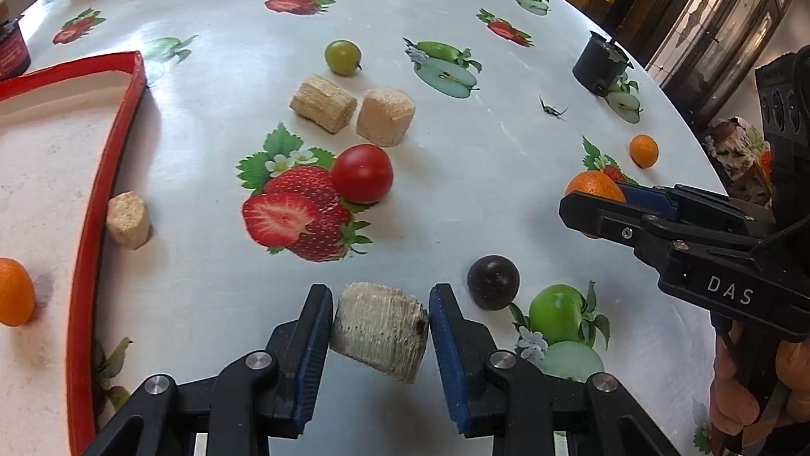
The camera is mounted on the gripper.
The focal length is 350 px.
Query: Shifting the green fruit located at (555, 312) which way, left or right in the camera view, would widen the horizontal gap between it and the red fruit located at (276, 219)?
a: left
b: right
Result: b
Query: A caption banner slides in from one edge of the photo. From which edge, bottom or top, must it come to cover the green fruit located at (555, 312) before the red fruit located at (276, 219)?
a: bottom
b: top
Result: a
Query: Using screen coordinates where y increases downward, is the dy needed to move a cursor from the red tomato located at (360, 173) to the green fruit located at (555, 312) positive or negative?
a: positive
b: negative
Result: a
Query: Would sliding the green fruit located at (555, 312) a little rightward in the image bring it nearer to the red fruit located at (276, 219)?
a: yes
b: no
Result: b
